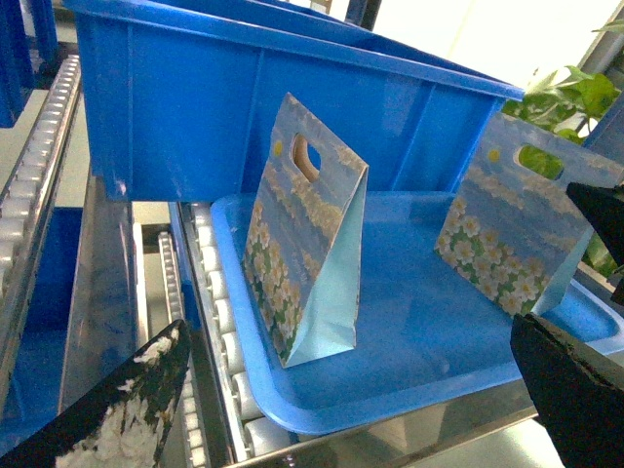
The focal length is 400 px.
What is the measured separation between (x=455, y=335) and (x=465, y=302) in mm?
54

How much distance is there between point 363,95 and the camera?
0.408m

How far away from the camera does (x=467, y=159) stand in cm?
52.4

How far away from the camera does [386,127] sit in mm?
449

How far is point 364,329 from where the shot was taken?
32.4 cm

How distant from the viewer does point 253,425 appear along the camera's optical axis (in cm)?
21.7

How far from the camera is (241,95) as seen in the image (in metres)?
0.349

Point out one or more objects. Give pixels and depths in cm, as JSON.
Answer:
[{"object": "flower gift bag", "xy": [507, 235], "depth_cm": 35.9}, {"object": "shallow blue tray", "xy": [322, 414], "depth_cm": 21.8}, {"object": "tall blue bin", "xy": [196, 108], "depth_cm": 34.1}]

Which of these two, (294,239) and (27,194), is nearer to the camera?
(294,239)

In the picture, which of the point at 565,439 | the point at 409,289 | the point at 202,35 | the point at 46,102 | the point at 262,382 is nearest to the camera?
the point at 565,439

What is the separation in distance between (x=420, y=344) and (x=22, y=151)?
1.569ft

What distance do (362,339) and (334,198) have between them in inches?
5.54

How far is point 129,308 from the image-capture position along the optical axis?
26.9 centimetres

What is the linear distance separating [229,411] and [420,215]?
36.2 cm

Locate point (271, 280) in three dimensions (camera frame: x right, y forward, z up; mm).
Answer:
(-38, 296, -27)

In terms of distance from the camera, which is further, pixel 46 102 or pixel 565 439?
pixel 46 102

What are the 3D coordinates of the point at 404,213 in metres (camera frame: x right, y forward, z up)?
(0.104, 0.496, 0.039)

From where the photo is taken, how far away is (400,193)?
19.56 inches
